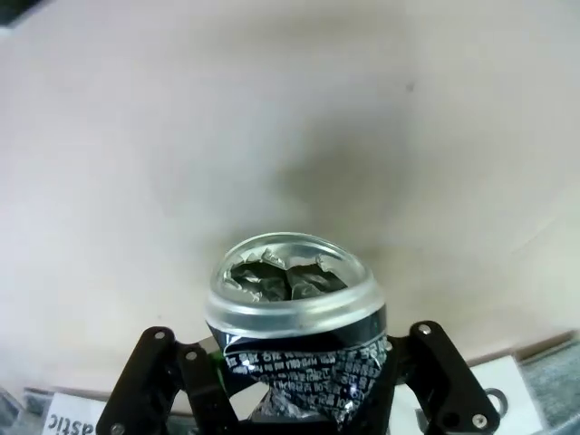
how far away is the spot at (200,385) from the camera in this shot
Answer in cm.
Maybe 8.9 cm.

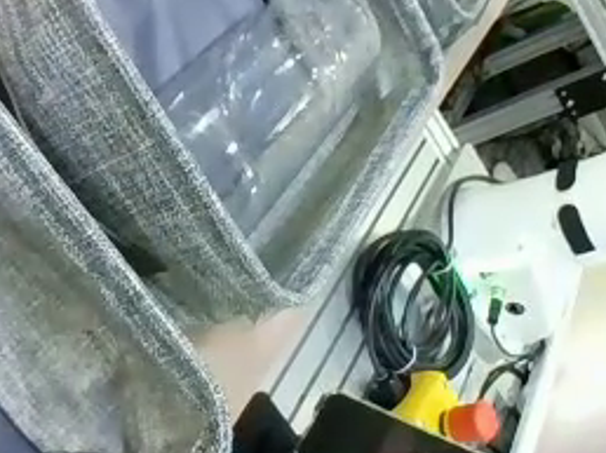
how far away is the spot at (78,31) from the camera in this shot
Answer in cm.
Maybe 32.6 cm.

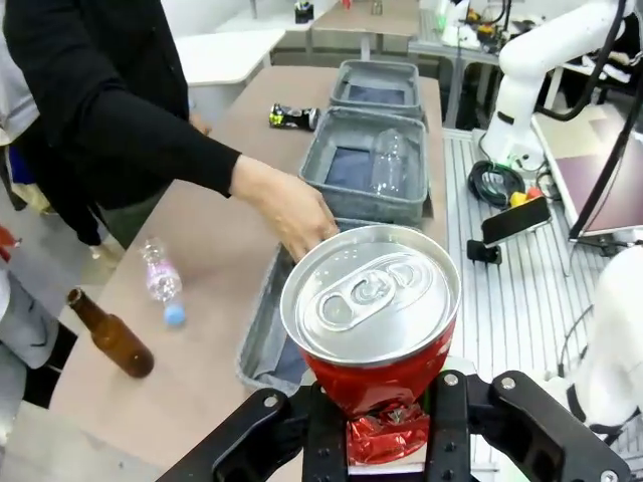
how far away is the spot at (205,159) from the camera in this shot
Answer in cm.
Maybe 43.1 cm.

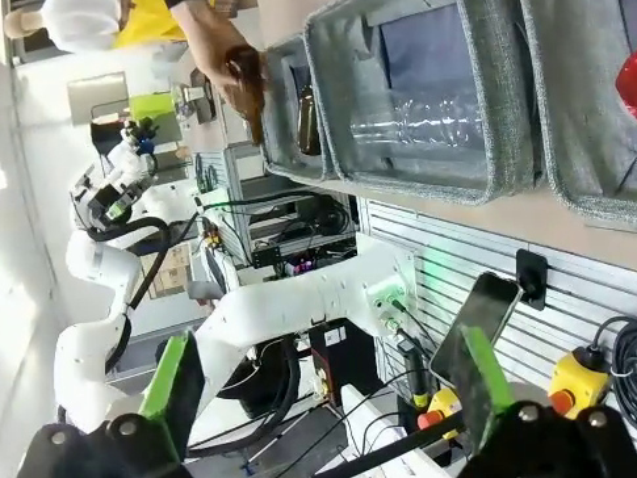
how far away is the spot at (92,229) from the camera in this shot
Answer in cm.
Maybe 94.0 cm.

